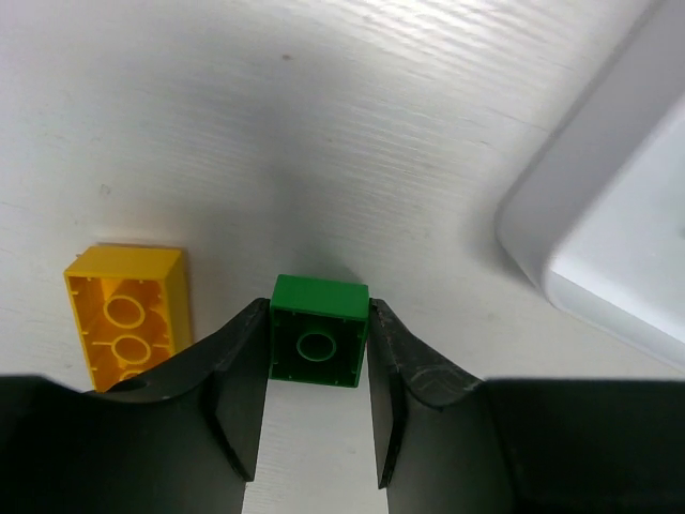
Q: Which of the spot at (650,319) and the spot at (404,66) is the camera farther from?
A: spot at (650,319)
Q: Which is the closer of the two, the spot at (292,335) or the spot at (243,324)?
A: spot at (243,324)
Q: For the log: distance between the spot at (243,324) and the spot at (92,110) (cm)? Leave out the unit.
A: 8.3
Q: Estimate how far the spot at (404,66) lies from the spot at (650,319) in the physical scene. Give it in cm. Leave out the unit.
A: 14.4
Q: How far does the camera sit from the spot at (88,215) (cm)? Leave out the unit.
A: 14.4
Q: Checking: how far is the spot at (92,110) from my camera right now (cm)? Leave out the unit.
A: 12.9
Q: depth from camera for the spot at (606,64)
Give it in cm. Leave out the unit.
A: 12.8
